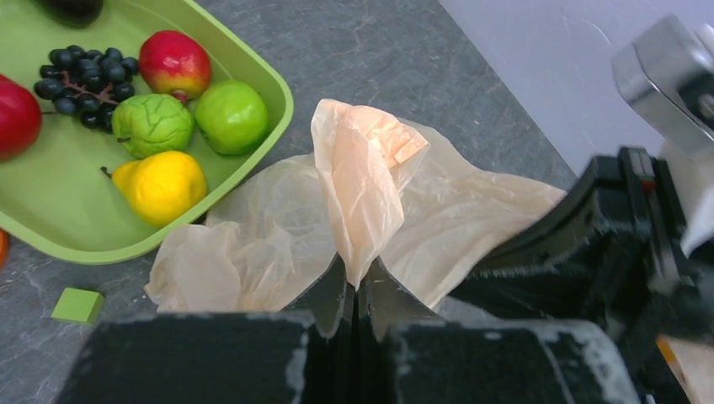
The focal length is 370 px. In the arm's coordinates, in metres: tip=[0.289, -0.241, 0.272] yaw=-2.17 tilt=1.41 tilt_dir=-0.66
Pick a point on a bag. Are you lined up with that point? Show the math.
Bag: pixel (364, 178)
Spot straight below the gripper: (358, 248)
Offset right in the picture ≈ -0.016 m
Offset up in the picture ≈ 0.001 m
Picture right, in the arm's axes = (cos(yaw), sin(yaw)) = (cos(-2.17), sin(-2.17)) = (-0.564, -0.826)
Picture up, in the arm's axes = (-sin(yaw), cos(yaw)) = (0.826, -0.564)
Move = offset right * picture right + offset up * picture up = -0.016 * (-0.564, -0.826) + 0.001 * (0.826, -0.564) = (0.010, 0.013) m
Target = tip + move = (0.289, -0.241) + (0.010, 0.013) = (0.299, -0.228) m
Length of the move = sqrt(0.010^2 + 0.013^2) = 0.016 m
Lined up (within 0.02 m)? 0.016 < 0.02, so yes
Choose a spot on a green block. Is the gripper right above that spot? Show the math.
Green block: pixel (77, 305)
Spot straight below the gripper: (358, 248)
Offset right in the picture ≈ -0.160 m
Offset up in the picture ≈ 0.018 m (measured in the arm's xy plane; from this camera angle, the point appears below the landing spot)
Picture right, in the arm's axes = (cos(yaw), sin(yaw)) = (cos(-2.17), sin(-2.17)) = (-0.564, -0.826)
Picture up, in the arm's axes = (-sin(yaw), cos(yaw)) = (0.826, -0.564)
Move = offset right * picture right + offset up * picture up = -0.160 * (-0.564, -0.826) + 0.018 * (0.826, -0.564) = (0.105, 0.122) m
Target = tip + move = (0.289, -0.241) + (0.105, 0.122) = (0.394, -0.119) m
Length of the move = sqrt(0.105^2 + 0.122^2) = 0.161 m
Lined up (within 0.02 m)? 0.161 >= 0.02, so no
